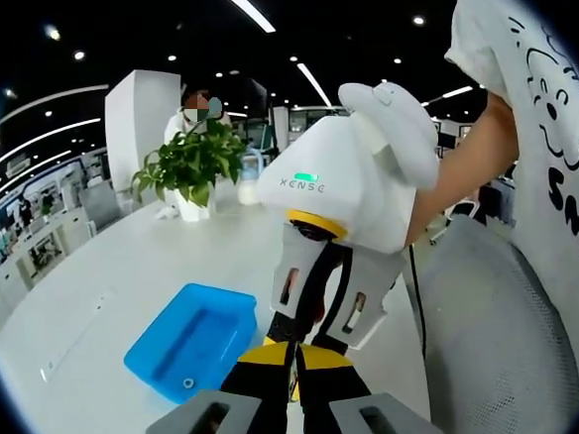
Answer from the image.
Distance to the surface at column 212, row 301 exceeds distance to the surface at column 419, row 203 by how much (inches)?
5.9 inches
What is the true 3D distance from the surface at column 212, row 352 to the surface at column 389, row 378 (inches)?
9.1 inches
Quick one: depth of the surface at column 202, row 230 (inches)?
23.8 inches
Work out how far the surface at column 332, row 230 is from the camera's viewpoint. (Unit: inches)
3.5 inches
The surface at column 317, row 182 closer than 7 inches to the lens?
yes
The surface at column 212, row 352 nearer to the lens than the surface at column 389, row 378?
no
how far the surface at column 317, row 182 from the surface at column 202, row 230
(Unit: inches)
23.5 inches
